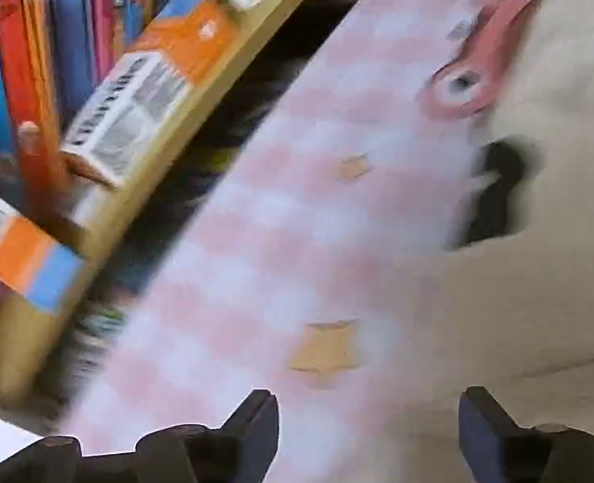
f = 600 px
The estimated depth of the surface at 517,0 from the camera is 27.6 cm.
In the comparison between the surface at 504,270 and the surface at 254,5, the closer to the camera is the surface at 504,270.
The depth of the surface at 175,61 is 39.1 cm.
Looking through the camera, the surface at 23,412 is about 33.8 cm away.
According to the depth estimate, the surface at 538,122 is 23.0 cm from the camera.
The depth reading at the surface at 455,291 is 21.2 cm.
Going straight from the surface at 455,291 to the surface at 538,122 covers 8.0 cm.
